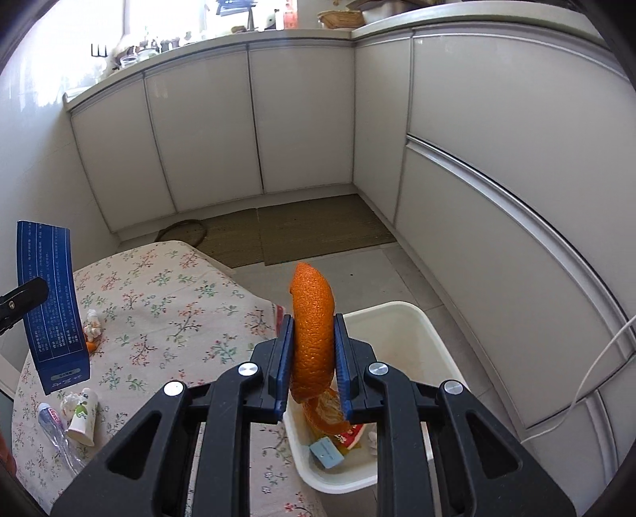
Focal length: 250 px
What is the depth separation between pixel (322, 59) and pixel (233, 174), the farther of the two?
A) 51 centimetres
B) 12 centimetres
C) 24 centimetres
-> C
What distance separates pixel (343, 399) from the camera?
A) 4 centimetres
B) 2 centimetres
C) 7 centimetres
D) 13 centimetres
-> C
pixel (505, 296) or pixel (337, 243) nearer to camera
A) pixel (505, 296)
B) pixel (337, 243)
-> A
